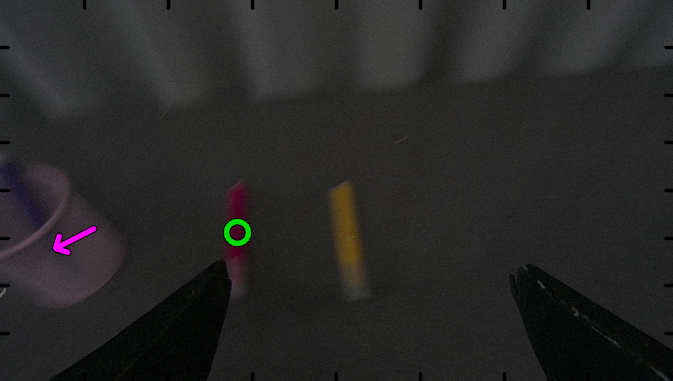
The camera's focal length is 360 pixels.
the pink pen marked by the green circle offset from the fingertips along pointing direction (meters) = 0.210
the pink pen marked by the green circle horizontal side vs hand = left
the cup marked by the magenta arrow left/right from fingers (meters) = left by 0.222
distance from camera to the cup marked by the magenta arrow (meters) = 0.272
